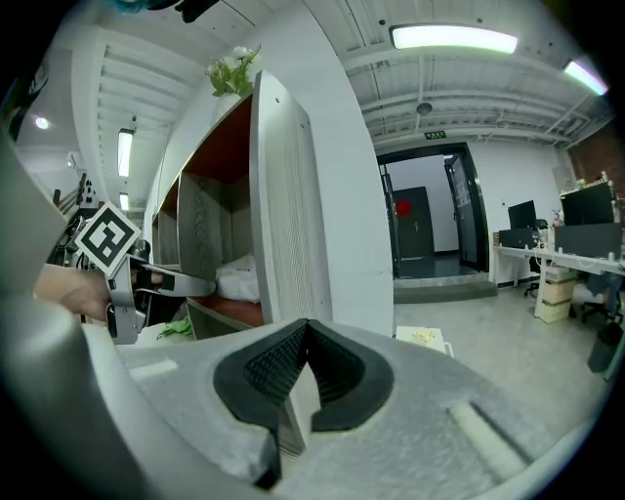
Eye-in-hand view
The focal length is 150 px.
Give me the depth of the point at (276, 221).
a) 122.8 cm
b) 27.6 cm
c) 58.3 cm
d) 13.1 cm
d)

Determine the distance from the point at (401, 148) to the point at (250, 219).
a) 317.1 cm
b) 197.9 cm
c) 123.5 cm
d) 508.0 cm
a)

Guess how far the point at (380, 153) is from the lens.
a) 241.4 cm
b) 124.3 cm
a)

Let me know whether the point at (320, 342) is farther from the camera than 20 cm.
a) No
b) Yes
a)

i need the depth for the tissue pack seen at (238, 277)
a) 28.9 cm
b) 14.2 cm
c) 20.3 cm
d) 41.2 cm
c)

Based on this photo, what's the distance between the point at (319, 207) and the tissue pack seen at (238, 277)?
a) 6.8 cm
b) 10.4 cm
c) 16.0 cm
c)

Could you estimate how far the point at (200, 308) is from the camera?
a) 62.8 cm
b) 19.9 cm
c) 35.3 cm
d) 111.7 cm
b)

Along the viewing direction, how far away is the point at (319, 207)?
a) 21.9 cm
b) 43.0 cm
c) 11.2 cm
a)

